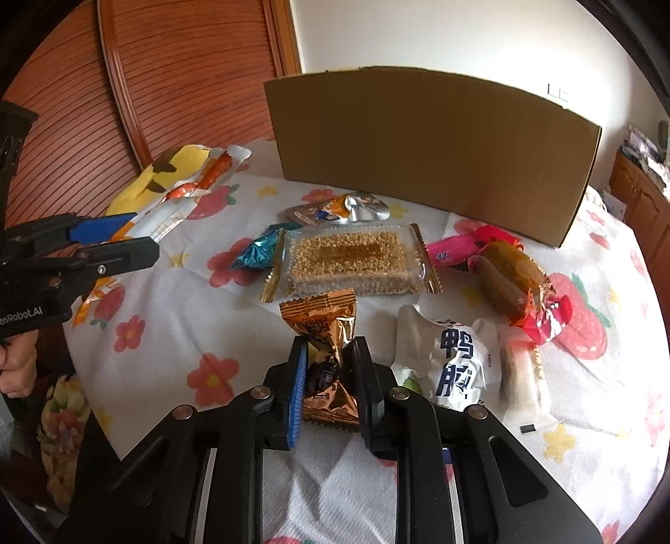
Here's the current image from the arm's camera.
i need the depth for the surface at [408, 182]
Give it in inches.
It's 8.3 inches away.
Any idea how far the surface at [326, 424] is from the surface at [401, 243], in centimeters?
About 11.5 centimeters.
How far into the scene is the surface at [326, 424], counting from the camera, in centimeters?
The camera is 10.4 centimeters from the surface at [326, 424].
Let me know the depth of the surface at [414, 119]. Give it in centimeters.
About 16.4 centimeters from the camera.
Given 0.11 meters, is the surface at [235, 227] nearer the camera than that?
no
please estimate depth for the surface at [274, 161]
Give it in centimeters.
About 33.8 centimeters.
